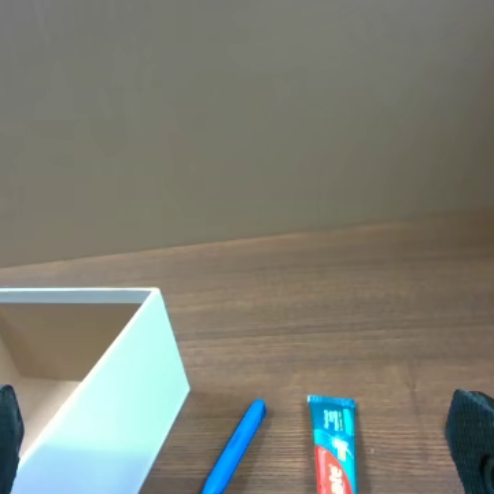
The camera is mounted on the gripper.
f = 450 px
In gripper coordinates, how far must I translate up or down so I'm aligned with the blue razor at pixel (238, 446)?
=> Shift 17.6 cm down.
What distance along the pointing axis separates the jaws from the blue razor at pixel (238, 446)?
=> Estimated 14.3 cm.
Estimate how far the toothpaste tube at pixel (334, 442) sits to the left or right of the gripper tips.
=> Maybe 5.6 cm right.
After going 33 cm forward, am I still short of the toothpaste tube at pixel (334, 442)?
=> No
